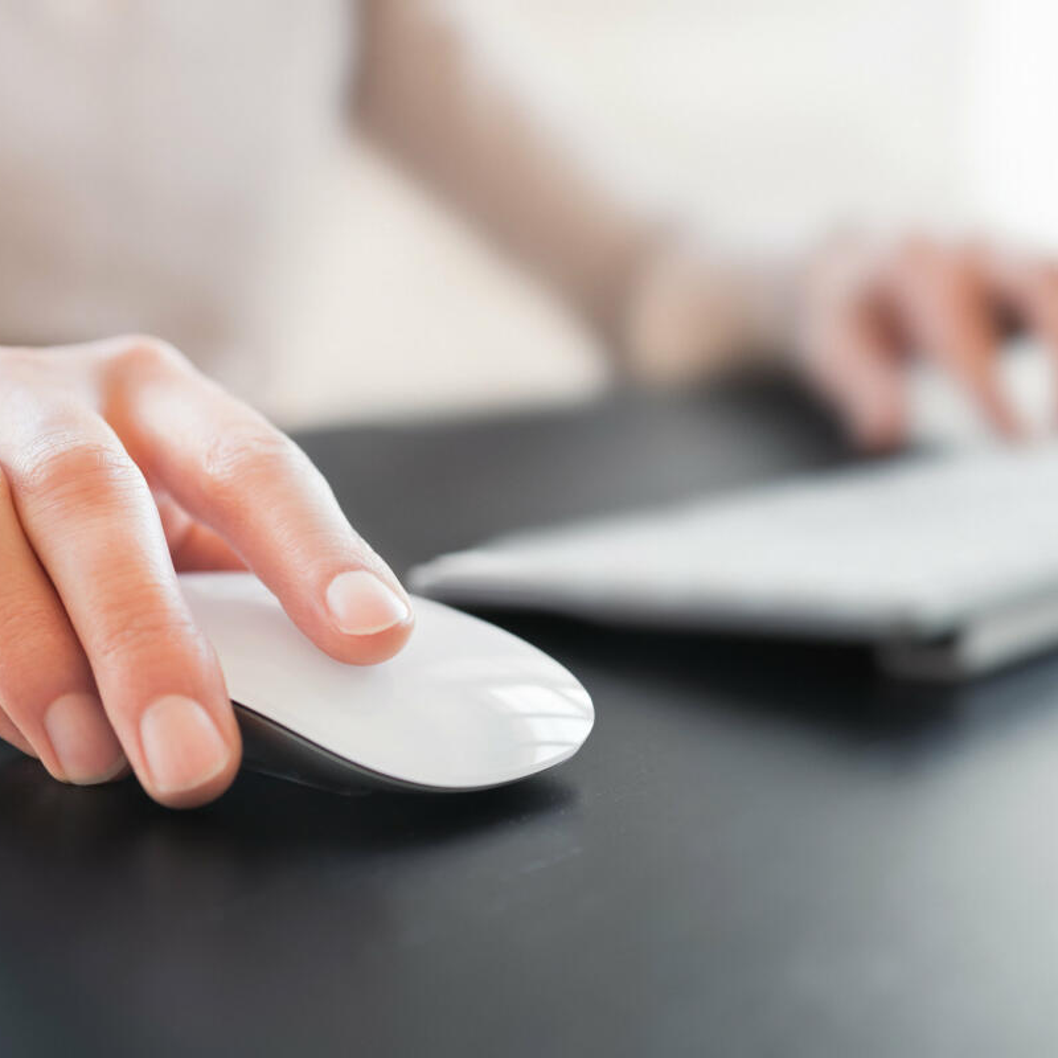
Estimate the true distance between the computer mouse at pixel (390,702) and the surface at (899,664).
Answer:
132 mm
What's the depth of the computer mouse at pixel (390,702) in this frame?
Answer:
330 mm
I need to know if the surface at (361,627) is closer than 520 mm to the camera.
Answer:
yes
